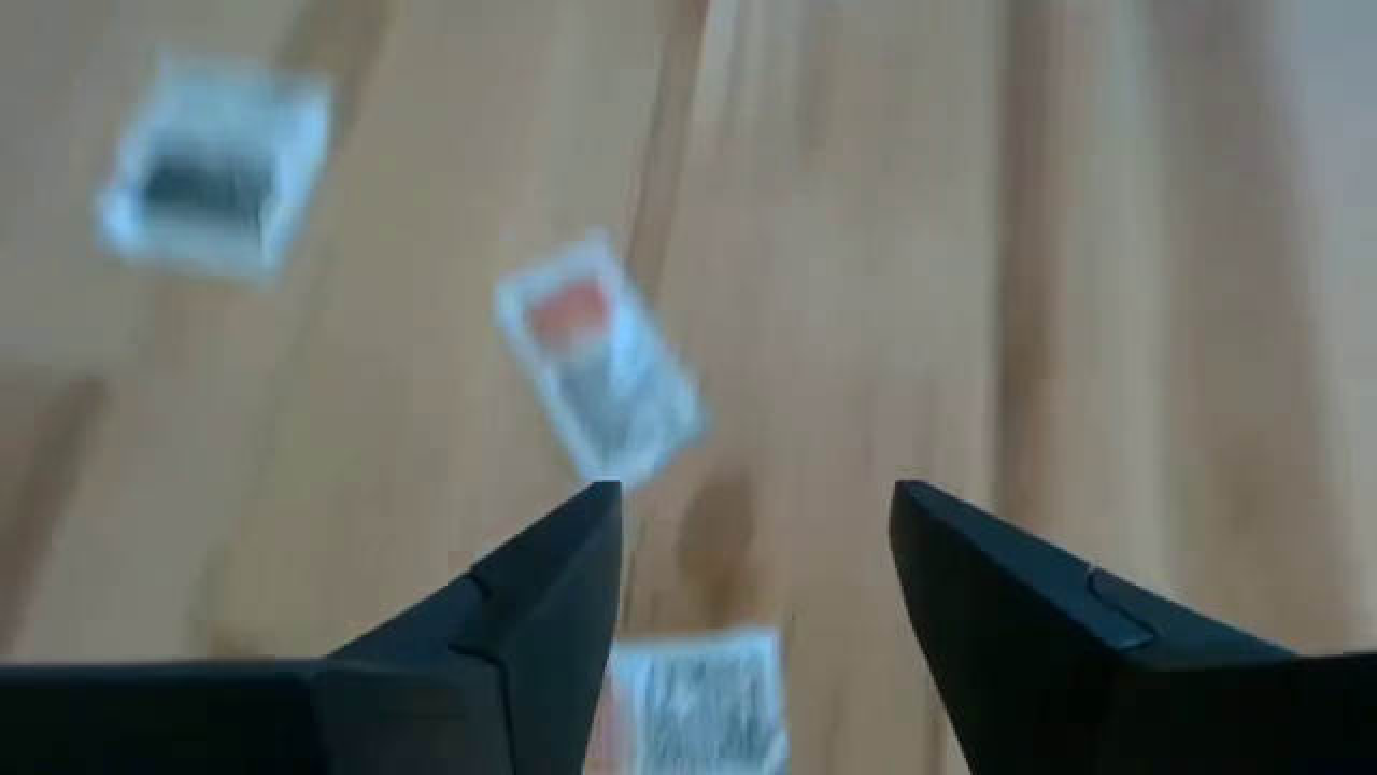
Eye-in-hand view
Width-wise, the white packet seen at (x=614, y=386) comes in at 0.032 m.
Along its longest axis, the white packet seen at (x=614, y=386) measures 0.061 m.
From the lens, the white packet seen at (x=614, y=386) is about 0.170 m away.
